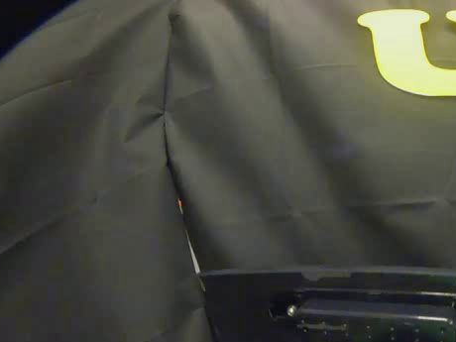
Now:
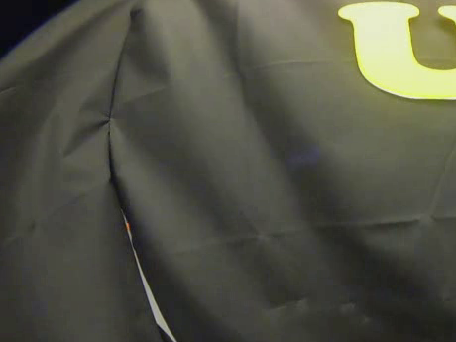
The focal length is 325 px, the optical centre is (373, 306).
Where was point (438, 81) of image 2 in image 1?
[449, 80]
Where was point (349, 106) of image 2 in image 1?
[372, 103]
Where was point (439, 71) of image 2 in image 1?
[450, 71]
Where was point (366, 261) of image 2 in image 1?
[387, 237]
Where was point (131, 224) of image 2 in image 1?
[183, 201]
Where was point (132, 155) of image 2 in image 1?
[184, 142]
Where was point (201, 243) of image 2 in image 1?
[244, 218]
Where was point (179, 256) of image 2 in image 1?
[225, 228]
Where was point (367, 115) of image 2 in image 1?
[387, 110]
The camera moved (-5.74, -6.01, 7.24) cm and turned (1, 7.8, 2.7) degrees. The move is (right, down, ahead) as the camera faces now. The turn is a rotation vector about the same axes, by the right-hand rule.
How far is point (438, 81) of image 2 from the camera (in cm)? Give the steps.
Same point in image 1: (449, 80)
Lens distortion: too large to triangulate
Depth ≈ 46.7 cm
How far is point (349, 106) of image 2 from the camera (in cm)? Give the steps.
Same point in image 1: (372, 103)
Lens distortion: too large to triangulate
Depth ≈ 48.5 cm
